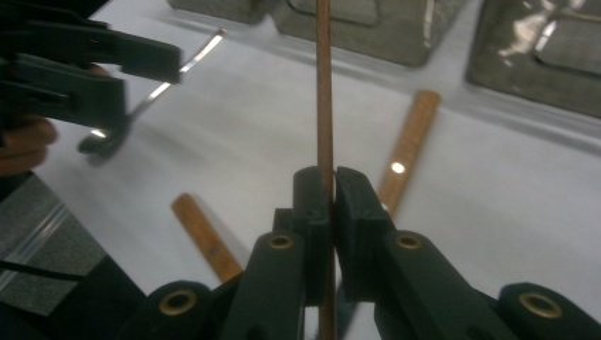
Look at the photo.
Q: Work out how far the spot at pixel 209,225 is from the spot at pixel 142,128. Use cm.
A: About 14.1 cm apart.
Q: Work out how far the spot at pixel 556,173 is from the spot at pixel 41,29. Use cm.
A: About 30.3 cm apart.
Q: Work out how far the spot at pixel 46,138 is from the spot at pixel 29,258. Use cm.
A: About 129.7 cm apart.
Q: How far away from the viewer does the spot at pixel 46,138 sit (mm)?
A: It's 193 mm away.
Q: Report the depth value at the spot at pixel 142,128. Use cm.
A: Approximately 28.5 cm.
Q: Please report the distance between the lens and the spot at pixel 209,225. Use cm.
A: Maybe 20.3 cm.
